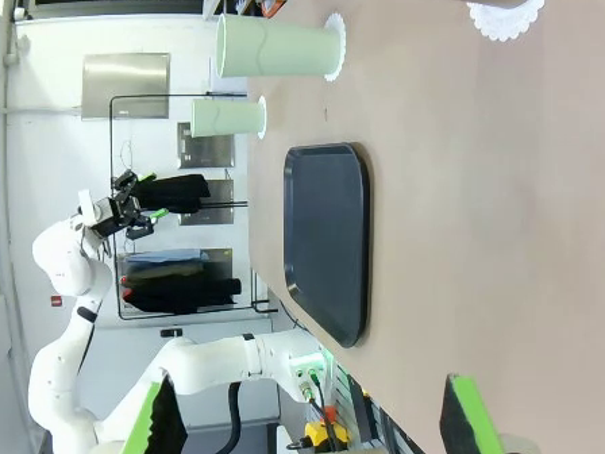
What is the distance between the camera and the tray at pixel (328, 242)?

Somewhere near 70 cm.

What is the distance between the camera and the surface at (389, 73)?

Somewhere near 51 cm.

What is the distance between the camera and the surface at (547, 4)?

Somewhere near 28 cm.

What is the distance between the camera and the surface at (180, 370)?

Somewhere near 102 cm.

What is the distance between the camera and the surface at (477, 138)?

Somewhere near 37 cm.

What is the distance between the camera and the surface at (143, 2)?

Somewhere near 416 cm.

